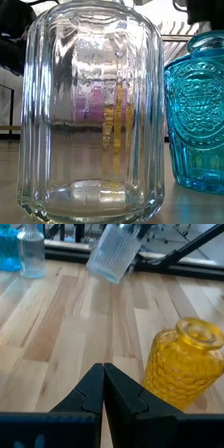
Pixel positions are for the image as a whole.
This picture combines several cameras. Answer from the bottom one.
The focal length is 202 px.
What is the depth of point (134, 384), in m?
0.077
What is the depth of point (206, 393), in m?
0.260
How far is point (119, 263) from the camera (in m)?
0.284
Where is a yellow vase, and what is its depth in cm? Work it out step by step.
Position in the image: (188, 364)
Opposite edges: (157, 333), (209, 386)
Size in pixels = √((209 - 157)² + (386 - 333)²) = 74 px
Real size ≈ 7.2 cm
Distance from the camera = focal length · real size / size in pixels = 202 · 7.2 / 74 = 19.7 cm
